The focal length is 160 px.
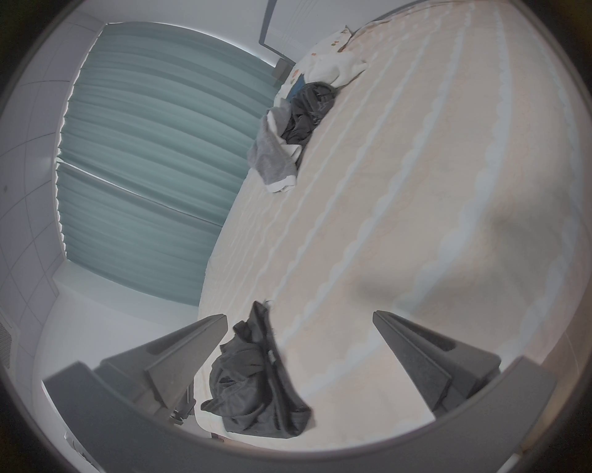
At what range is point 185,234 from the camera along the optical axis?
1.66 metres

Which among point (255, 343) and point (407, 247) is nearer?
point (407, 247)

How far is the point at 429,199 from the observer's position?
10.6 cm

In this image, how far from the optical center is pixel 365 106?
0.21 metres

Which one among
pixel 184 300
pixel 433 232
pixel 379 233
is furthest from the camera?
pixel 184 300

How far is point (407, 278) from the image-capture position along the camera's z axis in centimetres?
10.5

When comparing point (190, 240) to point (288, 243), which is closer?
point (288, 243)

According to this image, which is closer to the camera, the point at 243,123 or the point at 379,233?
the point at 379,233

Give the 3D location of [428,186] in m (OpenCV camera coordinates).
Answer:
(0.114, -0.043, 0.109)

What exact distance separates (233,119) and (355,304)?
5.589 feet

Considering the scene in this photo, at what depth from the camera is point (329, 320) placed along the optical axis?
0.15 m

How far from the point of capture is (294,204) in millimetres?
306

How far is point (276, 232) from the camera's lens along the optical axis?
33.3 cm

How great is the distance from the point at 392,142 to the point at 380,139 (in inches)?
0.97

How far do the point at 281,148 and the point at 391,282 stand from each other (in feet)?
1.13

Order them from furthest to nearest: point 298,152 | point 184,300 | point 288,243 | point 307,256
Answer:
point 184,300 > point 298,152 > point 288,243 > point 307,256

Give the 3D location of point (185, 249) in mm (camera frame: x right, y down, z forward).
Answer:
(-1383, 152, 1755)

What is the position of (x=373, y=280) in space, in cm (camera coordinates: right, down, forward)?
(6.9, 3.8, 13.0)

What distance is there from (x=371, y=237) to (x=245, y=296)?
0.33 metres

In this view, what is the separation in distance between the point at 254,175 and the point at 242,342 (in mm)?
824

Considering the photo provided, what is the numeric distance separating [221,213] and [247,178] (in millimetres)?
744

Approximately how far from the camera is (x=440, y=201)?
0.10m

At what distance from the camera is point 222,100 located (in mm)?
1085
